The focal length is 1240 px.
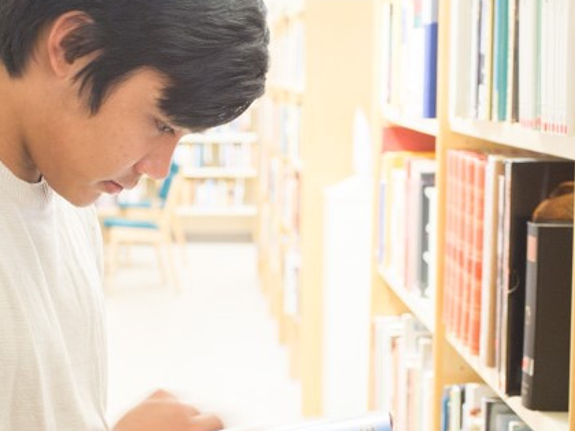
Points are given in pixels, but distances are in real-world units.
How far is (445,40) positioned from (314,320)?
2.68m

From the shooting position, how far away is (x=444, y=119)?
7.51 ft

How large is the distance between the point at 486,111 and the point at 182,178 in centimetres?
857

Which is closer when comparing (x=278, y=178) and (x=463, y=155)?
(x=463, y=155)

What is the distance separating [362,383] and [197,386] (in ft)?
4.99

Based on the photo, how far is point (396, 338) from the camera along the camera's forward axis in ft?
9.43

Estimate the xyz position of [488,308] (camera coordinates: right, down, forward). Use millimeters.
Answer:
(307, 143, 1915)

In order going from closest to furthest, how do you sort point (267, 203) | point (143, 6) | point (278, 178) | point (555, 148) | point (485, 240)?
1. point (143, 6)
2. point (555, 148)
3. point (485, 240)
4. point (278, 178)
5. point (267, 203)

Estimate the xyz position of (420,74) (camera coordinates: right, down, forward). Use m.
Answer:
(0.27, -0.28, 2.53)

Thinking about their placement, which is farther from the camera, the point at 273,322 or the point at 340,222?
the point at 273,322

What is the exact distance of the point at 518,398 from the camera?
1782 millimetres

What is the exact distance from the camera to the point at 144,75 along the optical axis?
1.05m

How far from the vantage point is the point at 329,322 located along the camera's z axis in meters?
4.20

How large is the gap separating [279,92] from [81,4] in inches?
250

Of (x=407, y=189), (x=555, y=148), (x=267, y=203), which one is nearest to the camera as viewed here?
(x=555, y=148)

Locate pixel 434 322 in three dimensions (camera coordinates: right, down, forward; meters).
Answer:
(0.27, 0.19, 2.28)

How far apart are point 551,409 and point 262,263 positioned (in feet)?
22.2

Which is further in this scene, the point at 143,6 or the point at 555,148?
the point at 555,148

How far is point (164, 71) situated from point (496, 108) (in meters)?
0.97

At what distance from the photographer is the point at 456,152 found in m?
2.19

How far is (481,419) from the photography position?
81.0 inches

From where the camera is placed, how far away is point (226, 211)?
1080 cm

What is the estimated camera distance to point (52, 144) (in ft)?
3.59
